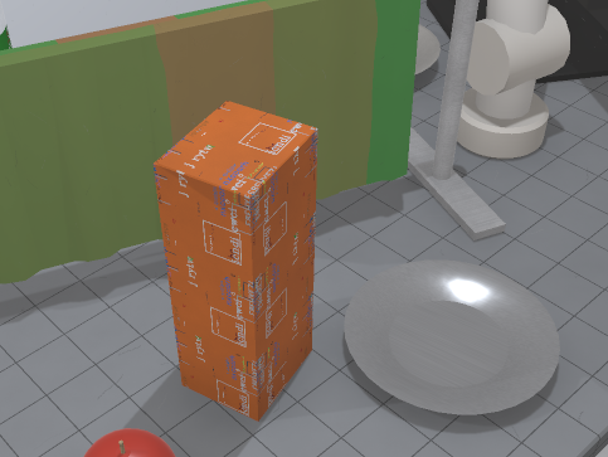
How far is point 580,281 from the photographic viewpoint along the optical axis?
70.1 cm

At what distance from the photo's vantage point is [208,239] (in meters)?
0.50

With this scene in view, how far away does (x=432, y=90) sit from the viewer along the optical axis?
0.92m

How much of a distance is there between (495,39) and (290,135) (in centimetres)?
32.6

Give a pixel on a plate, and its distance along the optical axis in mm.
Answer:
(452, 336), 647 mm

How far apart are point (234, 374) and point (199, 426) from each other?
0.05m

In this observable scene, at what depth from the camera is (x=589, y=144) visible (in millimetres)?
848

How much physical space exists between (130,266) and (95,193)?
0.10m

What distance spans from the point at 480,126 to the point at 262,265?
376mm

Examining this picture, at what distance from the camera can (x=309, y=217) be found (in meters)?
0.55

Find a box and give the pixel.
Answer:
(241, 253)

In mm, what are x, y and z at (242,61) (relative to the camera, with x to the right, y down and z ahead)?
(-44, -118, 614)

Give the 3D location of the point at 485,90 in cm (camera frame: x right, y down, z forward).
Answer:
(16.2, -12.4, 79.5)

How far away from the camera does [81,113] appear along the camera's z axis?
0.58m

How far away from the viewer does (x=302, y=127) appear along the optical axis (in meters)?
0.51

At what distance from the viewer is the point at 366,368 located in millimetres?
606
